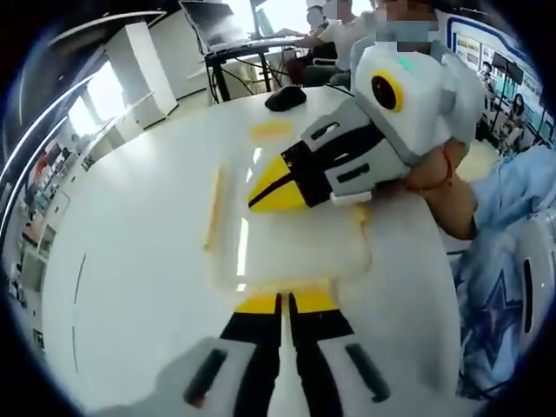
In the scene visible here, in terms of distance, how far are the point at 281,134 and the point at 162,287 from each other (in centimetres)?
25.9

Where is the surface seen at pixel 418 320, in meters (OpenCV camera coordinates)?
(0.110, 0.091, 0.096)

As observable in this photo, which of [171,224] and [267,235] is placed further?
[171,224]

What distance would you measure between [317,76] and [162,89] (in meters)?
3.29

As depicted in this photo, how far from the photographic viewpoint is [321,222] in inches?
6.53

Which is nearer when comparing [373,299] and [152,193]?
[373,299]

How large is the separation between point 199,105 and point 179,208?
135.42 inches

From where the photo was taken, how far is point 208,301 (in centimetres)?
13.6

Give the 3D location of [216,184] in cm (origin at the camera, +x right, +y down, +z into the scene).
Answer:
(-8.3, -2.9, 22.0)

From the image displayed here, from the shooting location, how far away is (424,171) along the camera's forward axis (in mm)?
132

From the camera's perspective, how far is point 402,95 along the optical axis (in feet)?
0.23

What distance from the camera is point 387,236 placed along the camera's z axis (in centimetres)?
14.6

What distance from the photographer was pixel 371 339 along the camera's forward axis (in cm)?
9.9

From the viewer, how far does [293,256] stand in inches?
5.96

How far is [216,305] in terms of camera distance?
13.3 centimetres

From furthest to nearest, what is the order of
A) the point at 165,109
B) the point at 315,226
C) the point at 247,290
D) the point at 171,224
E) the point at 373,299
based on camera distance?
the point at 165,109 → the point at 171,224 → the point at 315,226 → the point at 247,290 → the point at 373,299

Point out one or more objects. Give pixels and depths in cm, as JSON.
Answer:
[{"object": "white tabletop", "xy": [130, 261], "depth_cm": 17.1}, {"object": "storage box", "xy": [287, 234], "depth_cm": 16.5}, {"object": "black mouse", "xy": [285, 97], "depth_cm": 31.7}]

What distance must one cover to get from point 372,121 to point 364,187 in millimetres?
55
